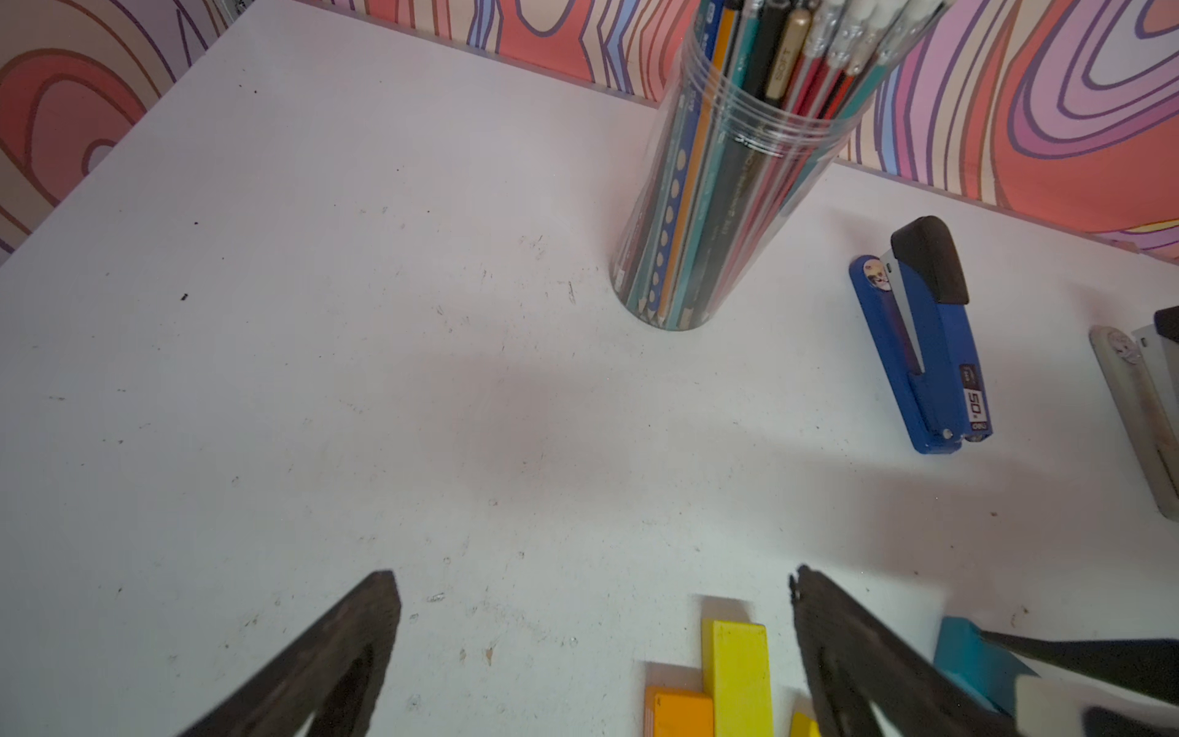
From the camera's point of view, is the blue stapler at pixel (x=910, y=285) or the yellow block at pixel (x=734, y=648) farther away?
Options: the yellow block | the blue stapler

the blue stapler

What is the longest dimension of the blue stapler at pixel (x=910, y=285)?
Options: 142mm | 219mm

142mm

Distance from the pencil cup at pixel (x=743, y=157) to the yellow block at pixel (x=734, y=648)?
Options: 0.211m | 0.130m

0.211m

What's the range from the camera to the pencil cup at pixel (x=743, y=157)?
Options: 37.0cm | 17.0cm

17.0cm

